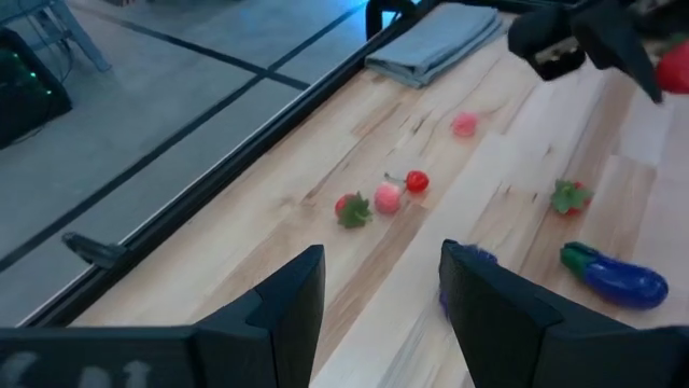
Operator: Which side of the frame, left or right, holds the eggplant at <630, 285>?
Robot: Right
Operator: To get the eggplant more centred, should the arm rotate the camera a bit left?
Robot: No
Operator: If one arm comes in from the left edge of the photo and another from the right, which arm is farther from the small strawberry at <571, 198>, left or right?
Robot: Left
